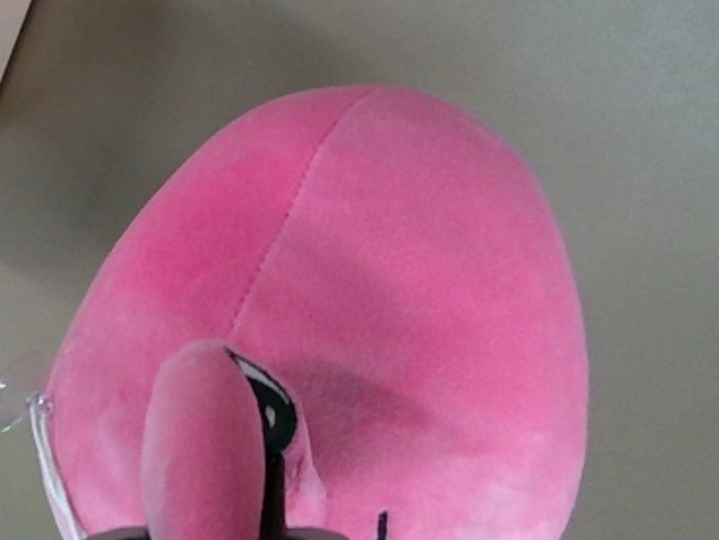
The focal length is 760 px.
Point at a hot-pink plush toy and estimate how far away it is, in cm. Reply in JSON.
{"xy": [356, 242], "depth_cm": 18.6}
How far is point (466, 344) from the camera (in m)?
0.183
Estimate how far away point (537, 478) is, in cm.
18.3
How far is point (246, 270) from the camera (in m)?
0.183
